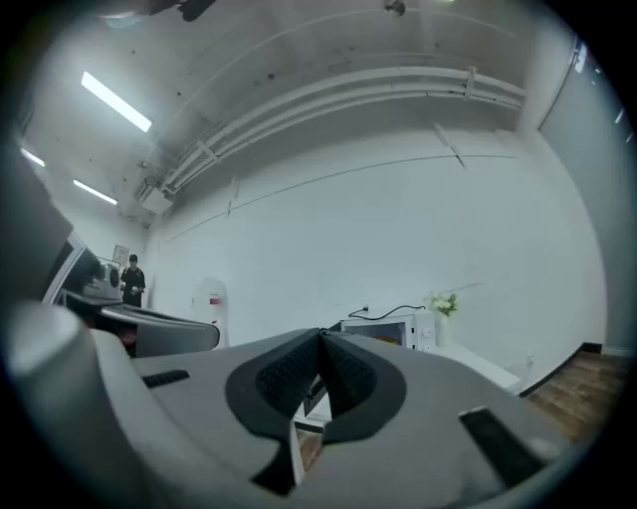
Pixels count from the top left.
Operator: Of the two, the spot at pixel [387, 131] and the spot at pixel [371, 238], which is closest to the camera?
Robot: spot at pixel [371, 238]
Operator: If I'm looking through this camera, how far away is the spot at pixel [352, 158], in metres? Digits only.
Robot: 1.42
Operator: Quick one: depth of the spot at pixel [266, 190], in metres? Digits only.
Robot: 1.70
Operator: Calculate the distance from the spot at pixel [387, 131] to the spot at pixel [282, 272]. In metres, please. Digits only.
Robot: 1.95
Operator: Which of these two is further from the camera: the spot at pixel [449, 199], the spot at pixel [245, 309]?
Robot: spot at pixel [245, 309]
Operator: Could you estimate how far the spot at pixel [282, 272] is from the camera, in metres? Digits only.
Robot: 1.32
